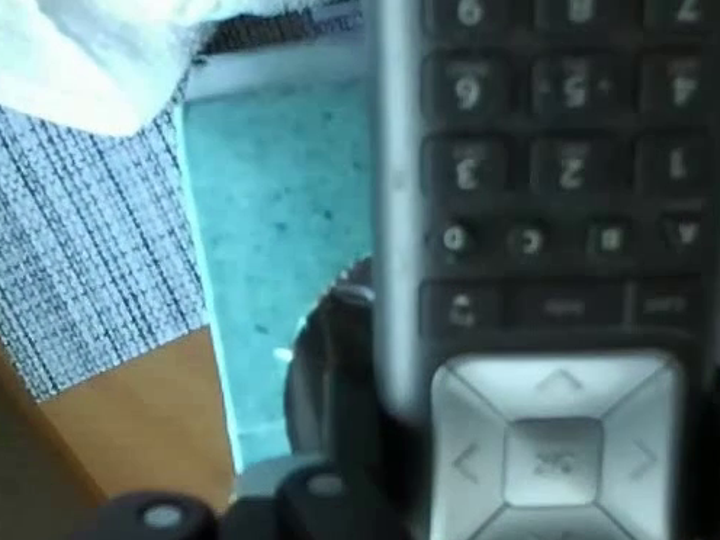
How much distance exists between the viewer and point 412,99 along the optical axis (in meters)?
0.125

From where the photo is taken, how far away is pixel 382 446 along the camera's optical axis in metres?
0.148

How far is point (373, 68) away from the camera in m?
0.128

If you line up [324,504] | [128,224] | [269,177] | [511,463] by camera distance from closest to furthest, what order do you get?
[324,504]
[511,463]
[269,177]
[128,224]

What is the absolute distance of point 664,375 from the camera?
0.140 metres

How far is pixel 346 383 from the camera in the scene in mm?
156

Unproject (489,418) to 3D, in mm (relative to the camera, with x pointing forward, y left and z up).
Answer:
(141, -17, -20)

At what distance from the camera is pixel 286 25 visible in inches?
10.70

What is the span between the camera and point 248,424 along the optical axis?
0.581ft

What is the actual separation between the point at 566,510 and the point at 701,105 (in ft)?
0.186

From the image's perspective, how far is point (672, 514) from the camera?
0.147 m

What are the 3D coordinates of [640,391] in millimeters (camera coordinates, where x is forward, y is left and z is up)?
(141, -37, -16)

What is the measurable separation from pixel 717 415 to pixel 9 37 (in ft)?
0.654

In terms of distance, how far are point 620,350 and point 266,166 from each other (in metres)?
0.062

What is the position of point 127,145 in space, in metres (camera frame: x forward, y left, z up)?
(0.292, 0.064, 0.034)

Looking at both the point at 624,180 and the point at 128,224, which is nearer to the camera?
the point at 624,180

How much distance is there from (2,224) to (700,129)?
216mm

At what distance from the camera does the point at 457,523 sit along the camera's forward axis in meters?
0.147

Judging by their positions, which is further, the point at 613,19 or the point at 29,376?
the point at 29,376

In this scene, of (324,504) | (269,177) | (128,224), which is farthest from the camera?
(128,224)

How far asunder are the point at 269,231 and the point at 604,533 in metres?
0.068

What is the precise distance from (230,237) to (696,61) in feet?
0.252

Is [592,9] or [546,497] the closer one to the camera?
[592,9]
